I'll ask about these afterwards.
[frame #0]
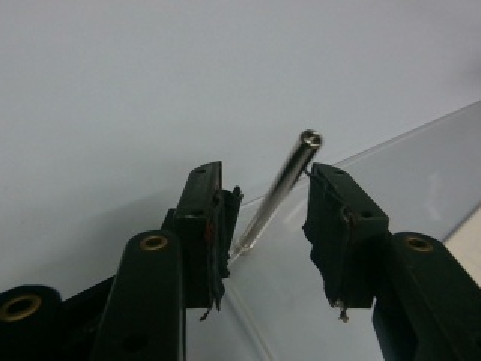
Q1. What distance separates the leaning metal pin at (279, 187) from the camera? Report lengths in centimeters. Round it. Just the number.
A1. 9

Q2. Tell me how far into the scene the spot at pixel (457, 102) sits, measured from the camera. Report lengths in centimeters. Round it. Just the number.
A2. 25

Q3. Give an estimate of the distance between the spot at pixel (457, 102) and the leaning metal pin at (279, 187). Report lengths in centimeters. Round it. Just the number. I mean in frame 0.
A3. 23

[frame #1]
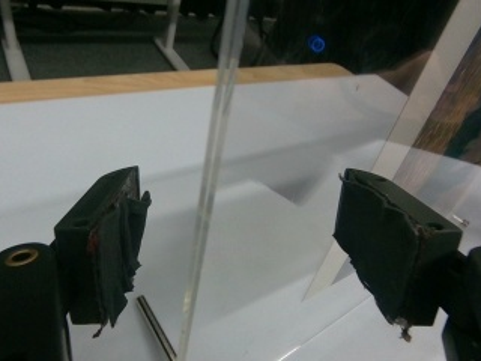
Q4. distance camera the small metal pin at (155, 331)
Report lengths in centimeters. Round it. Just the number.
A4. 18

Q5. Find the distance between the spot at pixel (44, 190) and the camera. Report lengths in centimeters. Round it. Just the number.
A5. 22

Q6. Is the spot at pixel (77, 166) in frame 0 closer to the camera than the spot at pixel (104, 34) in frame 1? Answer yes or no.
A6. yes

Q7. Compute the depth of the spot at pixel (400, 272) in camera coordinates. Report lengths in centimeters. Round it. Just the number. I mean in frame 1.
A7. 8

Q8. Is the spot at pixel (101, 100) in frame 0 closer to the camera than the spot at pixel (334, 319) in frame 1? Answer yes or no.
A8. yes

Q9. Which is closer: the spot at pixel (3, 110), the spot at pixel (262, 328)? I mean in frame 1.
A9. spot at pixel (262, 328)

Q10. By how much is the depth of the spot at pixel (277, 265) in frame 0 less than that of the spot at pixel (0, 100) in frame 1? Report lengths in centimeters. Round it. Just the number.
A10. 15

